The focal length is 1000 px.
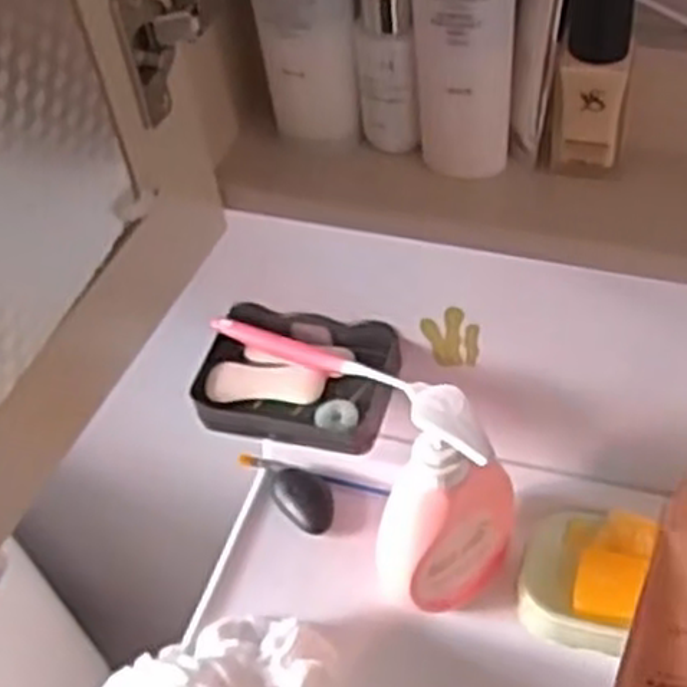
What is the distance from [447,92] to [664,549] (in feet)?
1.010

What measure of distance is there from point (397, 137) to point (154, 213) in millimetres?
129

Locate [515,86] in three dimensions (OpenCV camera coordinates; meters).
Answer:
(0.082, -0.122, 0.471)

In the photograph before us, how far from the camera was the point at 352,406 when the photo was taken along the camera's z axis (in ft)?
2.274

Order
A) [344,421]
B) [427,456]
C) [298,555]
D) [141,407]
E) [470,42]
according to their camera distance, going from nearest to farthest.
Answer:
[470,42]
[427,456]
[344,421]
[298,555]
[141,407]

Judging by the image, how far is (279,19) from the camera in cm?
46.4

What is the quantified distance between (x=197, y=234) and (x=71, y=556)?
0.741 meters

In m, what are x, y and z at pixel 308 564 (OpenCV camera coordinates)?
(-0.026, 0.168, 0.762)

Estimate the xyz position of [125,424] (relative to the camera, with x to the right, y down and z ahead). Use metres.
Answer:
(-0.242, 0.091, 1.144)

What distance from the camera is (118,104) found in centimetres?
41.0

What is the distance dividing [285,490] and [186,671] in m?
0.163

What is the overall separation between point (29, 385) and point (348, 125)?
20.8 centimetres

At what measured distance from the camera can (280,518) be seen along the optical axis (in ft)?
2.550

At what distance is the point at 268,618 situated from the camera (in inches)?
28.88

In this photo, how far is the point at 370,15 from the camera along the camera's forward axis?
461mm

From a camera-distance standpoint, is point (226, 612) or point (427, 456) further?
point (226, 612)

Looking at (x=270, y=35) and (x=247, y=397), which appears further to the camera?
(x=247, y=397)

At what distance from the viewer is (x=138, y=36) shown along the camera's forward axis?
16.71 inches

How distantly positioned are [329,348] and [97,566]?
56.8 centimetres

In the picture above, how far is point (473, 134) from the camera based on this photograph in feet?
1.558

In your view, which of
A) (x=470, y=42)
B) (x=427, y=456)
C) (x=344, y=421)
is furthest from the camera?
(x=344, y=421)

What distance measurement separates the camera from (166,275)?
0.470 metres

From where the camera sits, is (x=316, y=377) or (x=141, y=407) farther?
(x=141, y=407)
